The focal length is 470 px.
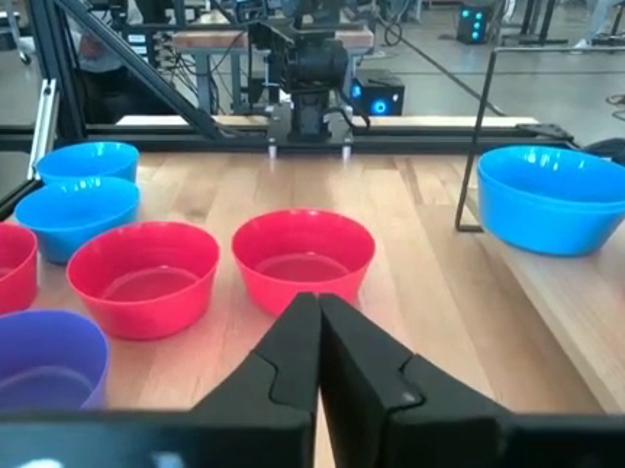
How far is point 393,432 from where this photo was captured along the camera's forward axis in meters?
0.062

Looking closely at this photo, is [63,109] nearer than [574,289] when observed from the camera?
No

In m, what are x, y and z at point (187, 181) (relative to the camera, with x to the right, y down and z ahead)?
(-0.141, -0.058, 0.530)

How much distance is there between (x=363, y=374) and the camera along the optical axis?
73 millimetres

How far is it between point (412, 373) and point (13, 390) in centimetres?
28.9

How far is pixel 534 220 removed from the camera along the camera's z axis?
34.6 cm

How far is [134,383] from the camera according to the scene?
0.289 meters

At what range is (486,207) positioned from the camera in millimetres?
371

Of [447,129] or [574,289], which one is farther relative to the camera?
[447,129]

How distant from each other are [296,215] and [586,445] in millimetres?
357

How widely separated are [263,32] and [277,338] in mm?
539

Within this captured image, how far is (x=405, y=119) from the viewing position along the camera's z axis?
696mm

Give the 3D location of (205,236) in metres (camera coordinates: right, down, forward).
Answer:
(-0.083, 0.002, 0.363)

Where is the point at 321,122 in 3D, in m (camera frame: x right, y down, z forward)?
(0.009, -0.136, 0.594)

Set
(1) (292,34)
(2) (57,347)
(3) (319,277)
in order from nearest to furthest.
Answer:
1. (2) (57,347)
2. (3) (319,277)
3. (1) (292,34)

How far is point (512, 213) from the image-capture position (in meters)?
0.352

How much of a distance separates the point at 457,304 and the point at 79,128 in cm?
49.2

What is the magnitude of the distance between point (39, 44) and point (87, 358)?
431 mm

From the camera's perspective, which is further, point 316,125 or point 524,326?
point 316,125

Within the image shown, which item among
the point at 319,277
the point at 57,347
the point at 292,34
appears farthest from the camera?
the point at 292,34

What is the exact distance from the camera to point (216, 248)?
35.1 cm

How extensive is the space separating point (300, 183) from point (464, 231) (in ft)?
0.581

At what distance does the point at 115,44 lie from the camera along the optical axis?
56.0 centimetres
